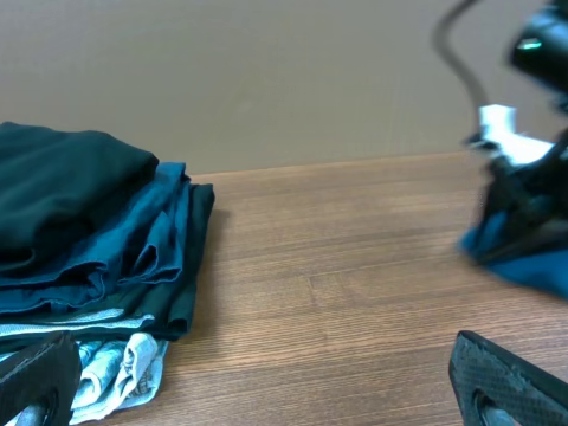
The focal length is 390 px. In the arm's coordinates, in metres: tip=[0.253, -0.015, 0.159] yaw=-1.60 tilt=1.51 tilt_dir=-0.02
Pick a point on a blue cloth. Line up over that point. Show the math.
Blue cloth: at (131, 253)
Where the gripper would land: below the image
Gap right in the image ≈ -0.112 m
Gap up in the image ≈ 0.184 m
Image right, in the arm's axes = (cos(yaw), sin(yaw)) = (cos(-1.60), sin(-1.60)) = (-0.029, -1.000)
Image up, in the arm's axes = (-sin(yaw), cos(yaw)) = (1.000, -0.029)
Move = gap right × image right + gap up × image up = -0.112 × (-0.029, -1.000) + 0.184 × (1.000, -0.029) = (0.187, 0.107) m
Target = tip + move = (0.253, -0.015) + (0.187, 0.107) = (0.440, 0.092) m
Distance to move = √(0.187² + 0.107²) = 0.215 m
Already lined up (within 0.02 m)? 0.215 ≥ 0.02, so no
